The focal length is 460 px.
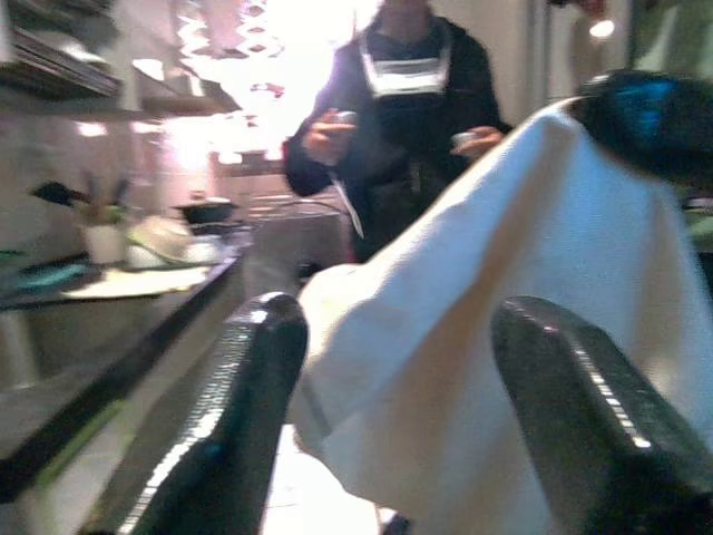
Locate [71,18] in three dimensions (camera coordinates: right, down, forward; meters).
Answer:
(-0.744, -0.664, 1.162)

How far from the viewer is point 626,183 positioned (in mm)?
152

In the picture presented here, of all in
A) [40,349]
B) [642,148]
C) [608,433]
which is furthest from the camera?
[40,349]

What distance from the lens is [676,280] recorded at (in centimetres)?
15.3

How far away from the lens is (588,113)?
0.148 meters

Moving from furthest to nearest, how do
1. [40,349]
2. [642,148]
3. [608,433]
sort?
[40,349] → [642,148] → [608,433]

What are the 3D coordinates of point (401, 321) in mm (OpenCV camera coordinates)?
(15, 17, 156)

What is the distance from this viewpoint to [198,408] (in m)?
0.062

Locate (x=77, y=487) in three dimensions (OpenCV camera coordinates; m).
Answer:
(-0.301, 0.230, 0.484)

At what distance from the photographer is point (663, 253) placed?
6.06 inches

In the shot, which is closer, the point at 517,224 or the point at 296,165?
the point at 517,224

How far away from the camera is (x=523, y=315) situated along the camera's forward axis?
0.290 feet

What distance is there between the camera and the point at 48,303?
0.903m

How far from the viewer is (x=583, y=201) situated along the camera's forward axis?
0.152 m

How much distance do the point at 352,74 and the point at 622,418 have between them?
1.020m

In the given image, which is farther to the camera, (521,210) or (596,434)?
(521,210)

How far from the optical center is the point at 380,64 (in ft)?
3.165

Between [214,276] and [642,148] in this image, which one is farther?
[214,276]

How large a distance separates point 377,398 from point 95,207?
1229 millimetres

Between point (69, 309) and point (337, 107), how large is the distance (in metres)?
0.690

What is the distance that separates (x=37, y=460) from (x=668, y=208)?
526 millimetres

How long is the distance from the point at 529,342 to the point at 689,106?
107 millimetres
